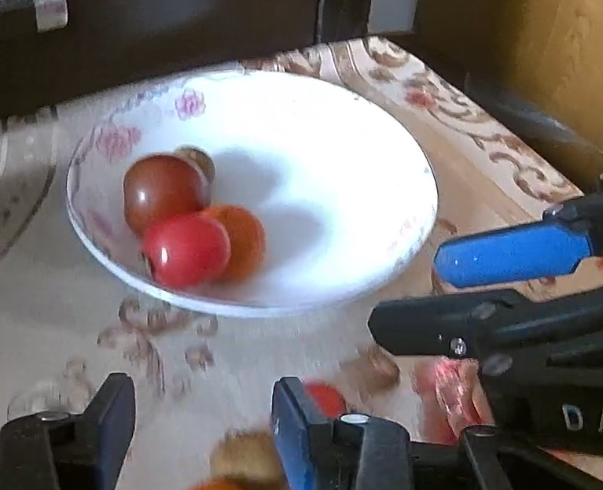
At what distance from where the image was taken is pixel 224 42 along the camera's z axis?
37.8cm

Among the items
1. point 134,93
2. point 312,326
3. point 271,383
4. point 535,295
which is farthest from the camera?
point 134,93

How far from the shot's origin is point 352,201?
0.31 metres

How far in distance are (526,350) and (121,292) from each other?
0.654 ft

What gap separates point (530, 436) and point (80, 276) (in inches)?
8.70

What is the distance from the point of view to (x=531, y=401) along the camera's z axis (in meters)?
0.11

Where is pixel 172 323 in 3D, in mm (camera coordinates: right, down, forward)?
(-58, 36, 257)

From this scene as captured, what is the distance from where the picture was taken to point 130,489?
0.20 metres

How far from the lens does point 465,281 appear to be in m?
0.20

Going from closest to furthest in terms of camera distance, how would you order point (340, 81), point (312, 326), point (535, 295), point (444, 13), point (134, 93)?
point (312, 326)
point (535, 295)
point (134, 93)
point (340, 81)
point (444, 13)

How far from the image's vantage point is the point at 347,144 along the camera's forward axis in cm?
33.5

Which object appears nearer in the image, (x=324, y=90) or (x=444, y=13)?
(x=324, y=90)

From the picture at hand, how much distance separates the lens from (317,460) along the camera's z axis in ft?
0.36

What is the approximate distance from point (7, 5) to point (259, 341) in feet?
0.73

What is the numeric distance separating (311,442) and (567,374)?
53 mm

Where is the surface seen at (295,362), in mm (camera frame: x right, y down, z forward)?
(-2, 51, 250)

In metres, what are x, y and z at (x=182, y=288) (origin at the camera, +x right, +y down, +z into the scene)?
(-0.047, 0.017, 0.226)

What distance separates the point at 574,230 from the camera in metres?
0.17

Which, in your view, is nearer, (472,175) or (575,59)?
(472,175)

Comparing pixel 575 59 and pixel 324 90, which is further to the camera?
pixel 575 59

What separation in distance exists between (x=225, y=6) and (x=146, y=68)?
0.219 ft

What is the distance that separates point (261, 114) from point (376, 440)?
0.28 m

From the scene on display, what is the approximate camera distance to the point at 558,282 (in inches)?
11.72
